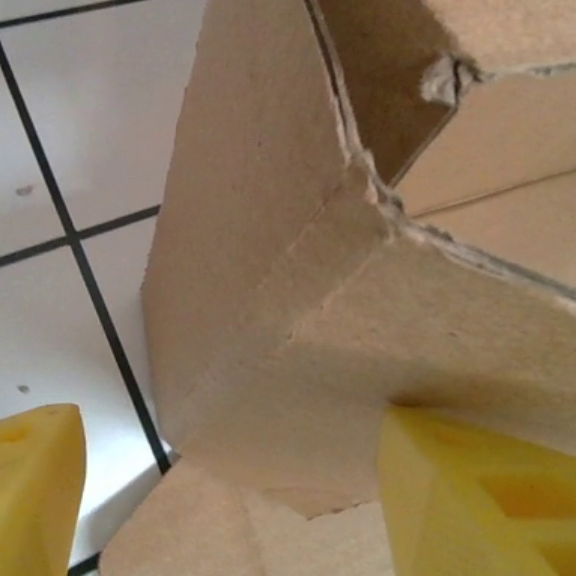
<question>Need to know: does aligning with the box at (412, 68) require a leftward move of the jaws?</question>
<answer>No.</answer>
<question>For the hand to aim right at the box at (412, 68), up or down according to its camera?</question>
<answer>Up.</answer>
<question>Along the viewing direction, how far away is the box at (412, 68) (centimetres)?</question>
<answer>6.1 centimeters.</answer>
